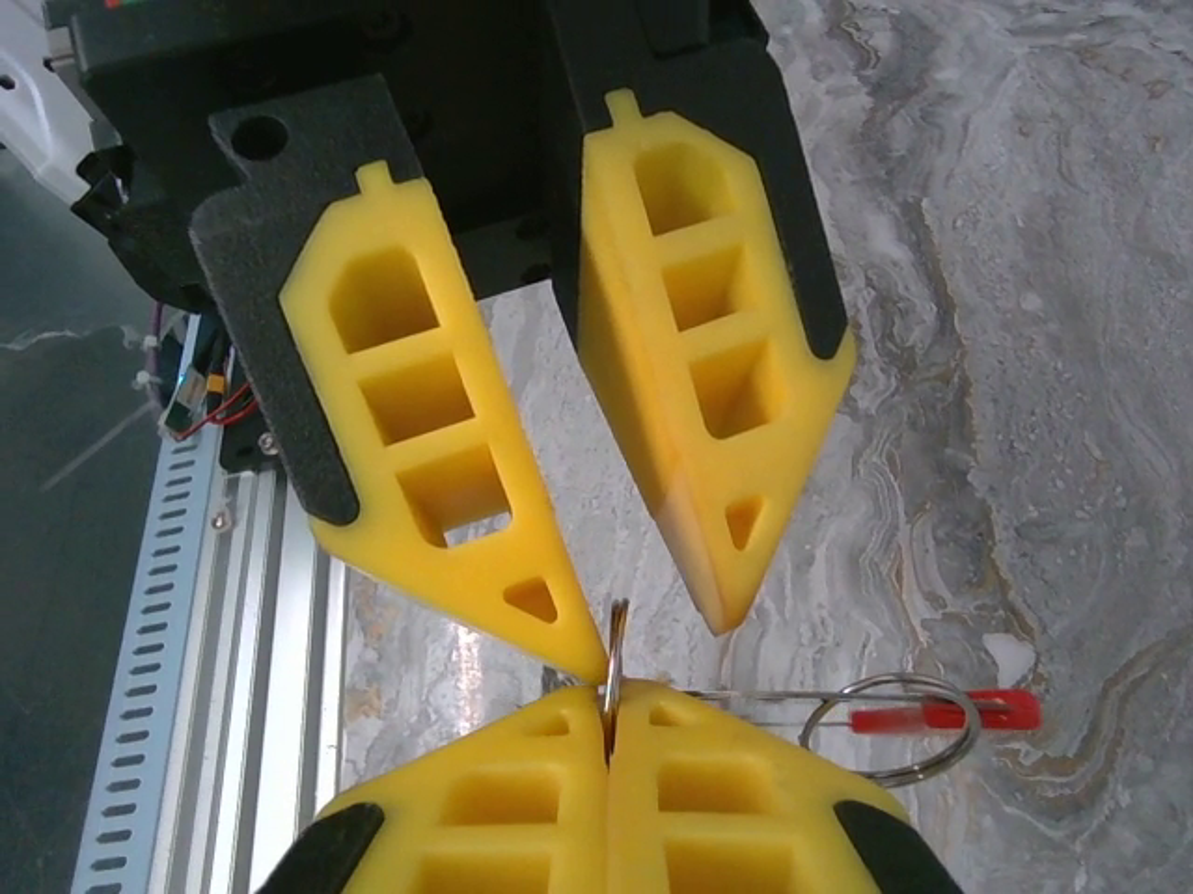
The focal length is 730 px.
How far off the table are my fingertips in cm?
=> 22.8cm
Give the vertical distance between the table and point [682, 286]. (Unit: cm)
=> 25.3cm
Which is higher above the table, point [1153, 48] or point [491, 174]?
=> Point [491, 174]
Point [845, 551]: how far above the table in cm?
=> 0.0cm
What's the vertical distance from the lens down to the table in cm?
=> 32.5cm
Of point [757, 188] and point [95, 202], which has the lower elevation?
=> Point [95, 202]
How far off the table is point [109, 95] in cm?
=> 28.4cm
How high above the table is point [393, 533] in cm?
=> 25.5cm
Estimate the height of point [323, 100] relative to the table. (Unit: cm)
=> 27.7cm
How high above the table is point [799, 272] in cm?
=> 25.2cm
